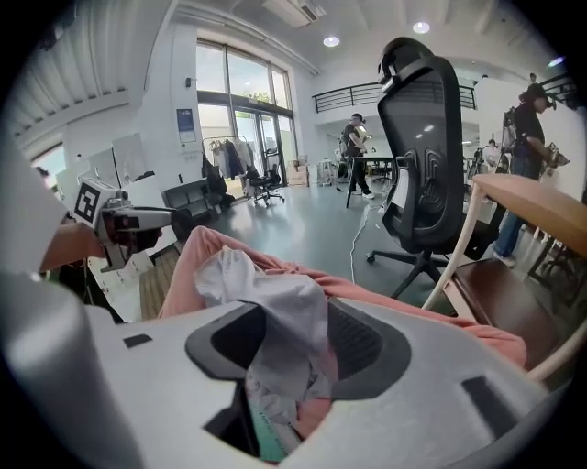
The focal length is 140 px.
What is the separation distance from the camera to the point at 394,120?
0.467 metres

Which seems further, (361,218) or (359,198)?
(359,198)

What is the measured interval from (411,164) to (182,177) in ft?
10.002

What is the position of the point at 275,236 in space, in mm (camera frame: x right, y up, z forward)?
(-217, -61, 1563)

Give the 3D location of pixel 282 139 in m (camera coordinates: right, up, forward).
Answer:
(-0.438, 3.168, 4.265)

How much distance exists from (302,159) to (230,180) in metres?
2.367

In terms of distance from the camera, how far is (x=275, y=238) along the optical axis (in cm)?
152.7

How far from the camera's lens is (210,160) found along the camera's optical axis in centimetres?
243.5

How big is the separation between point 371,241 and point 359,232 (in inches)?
7.52

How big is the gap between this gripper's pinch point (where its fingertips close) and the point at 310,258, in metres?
1.044

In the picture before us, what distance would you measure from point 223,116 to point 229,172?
5.320 feet

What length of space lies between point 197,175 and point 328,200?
8.522 ft

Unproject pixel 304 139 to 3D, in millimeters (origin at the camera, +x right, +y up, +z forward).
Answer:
(349, 3448, 4648)

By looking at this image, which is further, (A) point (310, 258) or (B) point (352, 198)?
(B) point (352, 198)

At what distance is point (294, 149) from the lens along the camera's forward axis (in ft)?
16.094

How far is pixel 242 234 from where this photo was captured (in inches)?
68.03

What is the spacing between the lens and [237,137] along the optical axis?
9.780 feet

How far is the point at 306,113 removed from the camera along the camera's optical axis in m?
4.436

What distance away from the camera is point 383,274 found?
0.834m

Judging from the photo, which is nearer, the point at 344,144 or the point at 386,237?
the point at 386,237

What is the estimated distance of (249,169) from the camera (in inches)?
113.63

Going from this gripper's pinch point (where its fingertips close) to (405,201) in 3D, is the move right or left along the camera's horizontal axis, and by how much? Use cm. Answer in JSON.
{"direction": "right", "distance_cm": 48.3}

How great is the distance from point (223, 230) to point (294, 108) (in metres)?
5.124

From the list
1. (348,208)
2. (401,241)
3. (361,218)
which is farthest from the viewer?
(348,208)

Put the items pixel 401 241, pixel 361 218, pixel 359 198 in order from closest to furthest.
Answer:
pixel 401 241, pixel 361 218, pixel 359 198

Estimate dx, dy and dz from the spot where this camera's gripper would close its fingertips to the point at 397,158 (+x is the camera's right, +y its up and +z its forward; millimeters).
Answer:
(448, 365, 368)

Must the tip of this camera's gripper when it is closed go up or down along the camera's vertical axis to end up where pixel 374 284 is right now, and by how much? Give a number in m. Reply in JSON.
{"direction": "down", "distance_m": 0.286}
